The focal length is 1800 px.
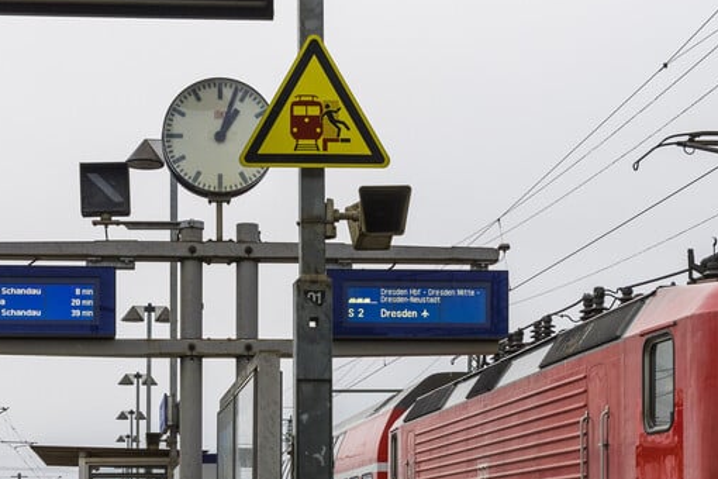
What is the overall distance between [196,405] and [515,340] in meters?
5.78

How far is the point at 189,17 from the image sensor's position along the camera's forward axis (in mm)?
8188

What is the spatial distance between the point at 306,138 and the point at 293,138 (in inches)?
2.2

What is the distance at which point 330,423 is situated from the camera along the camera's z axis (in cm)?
798

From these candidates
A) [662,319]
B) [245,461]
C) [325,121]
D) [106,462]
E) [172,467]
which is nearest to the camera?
[325,121]

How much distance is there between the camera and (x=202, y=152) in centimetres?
1313

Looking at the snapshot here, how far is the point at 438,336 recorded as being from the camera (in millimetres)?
12363

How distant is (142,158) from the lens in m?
16.4

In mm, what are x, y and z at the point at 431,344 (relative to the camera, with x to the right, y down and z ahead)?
(494, 716, 12278)

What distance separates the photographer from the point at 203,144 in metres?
13.1

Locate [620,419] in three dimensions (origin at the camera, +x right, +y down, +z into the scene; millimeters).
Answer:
(1809, 1243, 12380)

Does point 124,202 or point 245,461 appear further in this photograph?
point 124,202

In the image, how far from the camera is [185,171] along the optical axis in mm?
13053

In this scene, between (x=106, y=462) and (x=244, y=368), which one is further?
(x=106, y=462)

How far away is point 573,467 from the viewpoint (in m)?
13.7

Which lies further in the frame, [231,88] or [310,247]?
[231,88]

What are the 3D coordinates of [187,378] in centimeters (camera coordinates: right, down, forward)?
(-123, 100, 1305)

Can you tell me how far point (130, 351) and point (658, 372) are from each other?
350 cm

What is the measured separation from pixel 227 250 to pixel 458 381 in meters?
8.21

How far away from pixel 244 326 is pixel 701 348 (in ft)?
10.7

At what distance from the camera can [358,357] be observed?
12648mm

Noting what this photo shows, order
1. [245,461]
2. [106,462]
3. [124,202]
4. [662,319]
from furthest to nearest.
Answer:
[106,462], [124,202], [662,319], [245,461]

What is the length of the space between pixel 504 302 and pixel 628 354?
1.18 m
